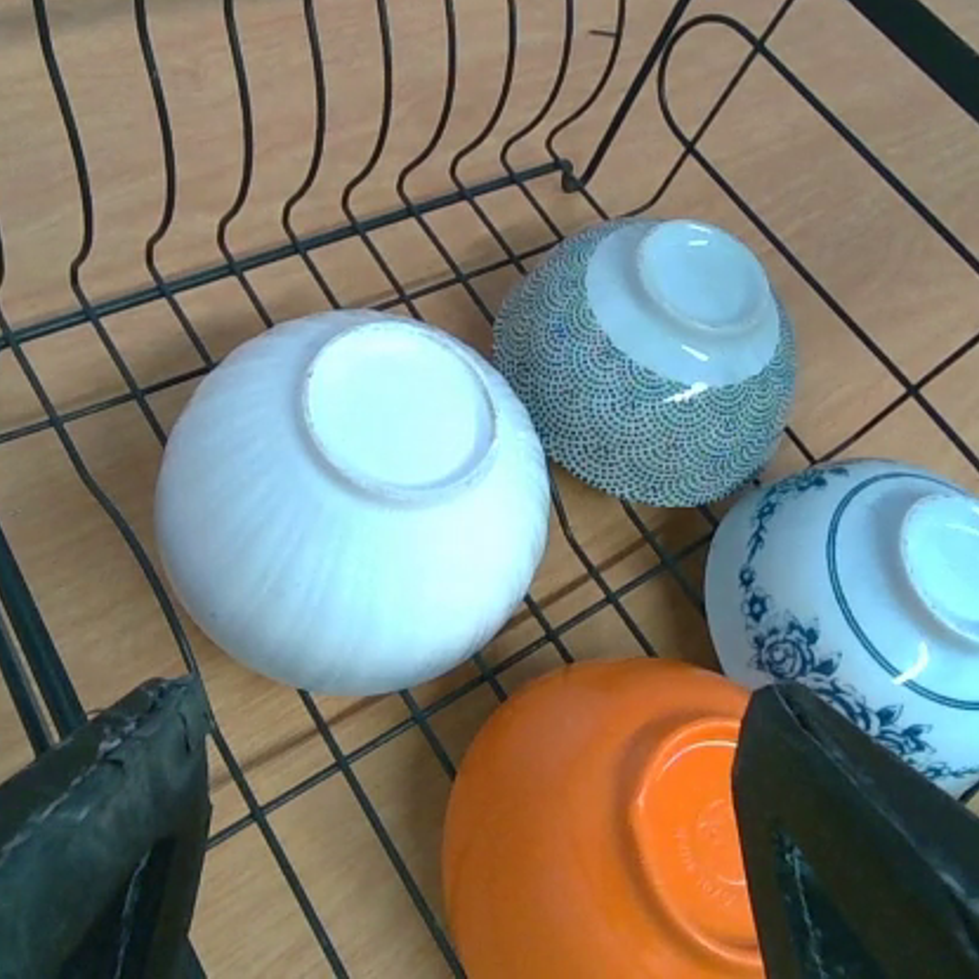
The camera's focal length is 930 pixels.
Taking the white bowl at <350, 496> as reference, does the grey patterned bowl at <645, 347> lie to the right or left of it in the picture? Right
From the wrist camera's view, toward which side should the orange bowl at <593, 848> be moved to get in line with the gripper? Left
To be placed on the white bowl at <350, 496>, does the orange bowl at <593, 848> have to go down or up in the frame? Up
